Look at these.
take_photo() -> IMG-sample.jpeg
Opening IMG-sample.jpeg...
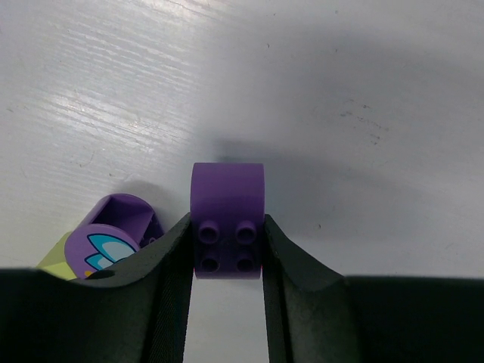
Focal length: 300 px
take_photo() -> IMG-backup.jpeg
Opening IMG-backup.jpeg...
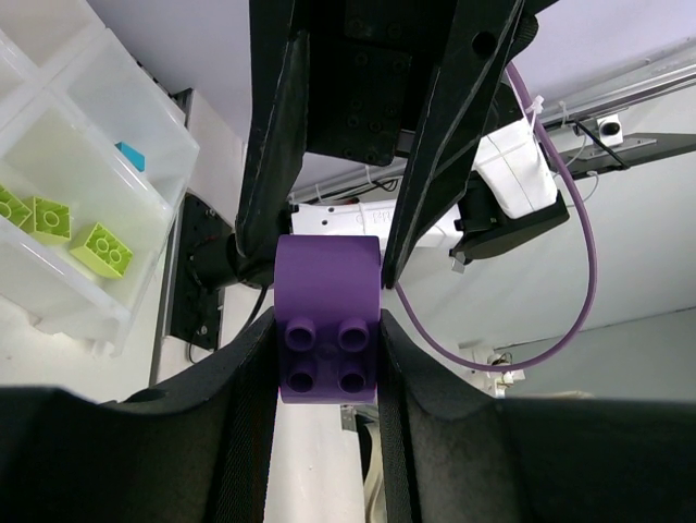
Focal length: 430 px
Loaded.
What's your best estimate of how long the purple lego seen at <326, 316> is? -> 5.2 cm.
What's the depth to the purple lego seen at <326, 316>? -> 12.2 cm.
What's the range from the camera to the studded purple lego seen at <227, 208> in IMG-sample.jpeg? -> 12.0 cm.
